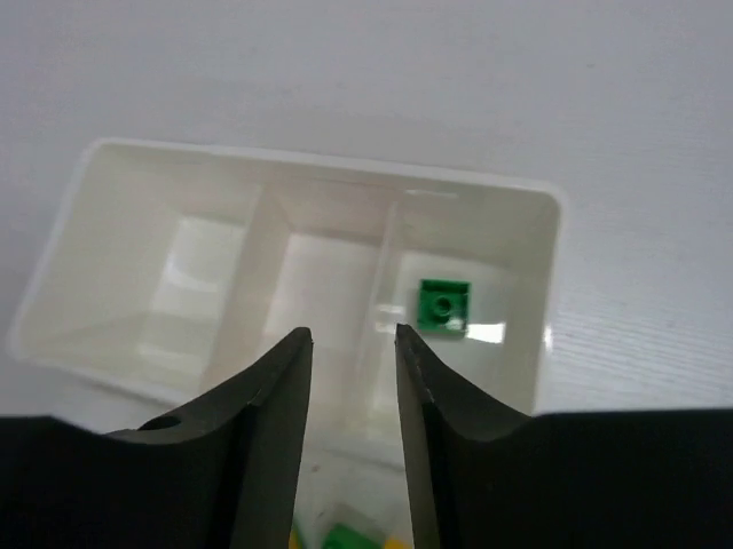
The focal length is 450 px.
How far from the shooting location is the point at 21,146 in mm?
436

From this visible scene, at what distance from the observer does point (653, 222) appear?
0.29 m

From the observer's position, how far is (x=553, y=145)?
32.3 cm

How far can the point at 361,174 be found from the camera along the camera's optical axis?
0.815 ft

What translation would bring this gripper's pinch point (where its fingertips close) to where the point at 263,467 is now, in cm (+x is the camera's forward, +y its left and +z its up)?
(-6.7, 1.4, -1.6)

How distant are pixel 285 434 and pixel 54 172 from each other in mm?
439

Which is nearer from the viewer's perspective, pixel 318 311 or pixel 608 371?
pixel 608 371

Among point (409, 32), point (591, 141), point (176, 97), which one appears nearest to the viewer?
point (591, 141)

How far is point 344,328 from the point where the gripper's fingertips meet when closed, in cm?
16.4

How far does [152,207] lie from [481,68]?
0.889ft

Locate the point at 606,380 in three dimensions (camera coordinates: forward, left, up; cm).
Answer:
(27.4, -14.5, -6.3)

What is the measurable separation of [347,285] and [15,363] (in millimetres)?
287

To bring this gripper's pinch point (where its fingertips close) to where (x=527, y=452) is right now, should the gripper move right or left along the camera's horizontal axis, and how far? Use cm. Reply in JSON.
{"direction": "right", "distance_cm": 1.8}

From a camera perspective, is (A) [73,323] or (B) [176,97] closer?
(A) [73,323]

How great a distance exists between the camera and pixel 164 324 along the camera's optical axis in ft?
1.13

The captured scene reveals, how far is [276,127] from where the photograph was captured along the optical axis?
0.38 metres

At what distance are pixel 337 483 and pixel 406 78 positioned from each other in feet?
1.01

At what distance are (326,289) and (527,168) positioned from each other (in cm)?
16.7

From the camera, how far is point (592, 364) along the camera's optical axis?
27.8cm

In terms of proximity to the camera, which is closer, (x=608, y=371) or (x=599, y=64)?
(x=608, y=371)

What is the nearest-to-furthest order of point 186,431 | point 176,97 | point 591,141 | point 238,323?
point 186,431
point 238,323
point 591,141
point 176,97

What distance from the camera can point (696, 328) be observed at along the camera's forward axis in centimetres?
27.2

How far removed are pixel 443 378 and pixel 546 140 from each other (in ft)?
0.92

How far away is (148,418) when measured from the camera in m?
0.33

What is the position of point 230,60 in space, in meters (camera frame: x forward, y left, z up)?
(0.410, 0.126, 0.199)

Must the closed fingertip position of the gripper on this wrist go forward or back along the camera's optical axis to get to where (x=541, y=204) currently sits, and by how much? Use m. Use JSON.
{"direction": "forward", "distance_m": 0.079}

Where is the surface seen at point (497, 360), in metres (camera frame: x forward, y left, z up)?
(0.289, -0.082, -0.053)
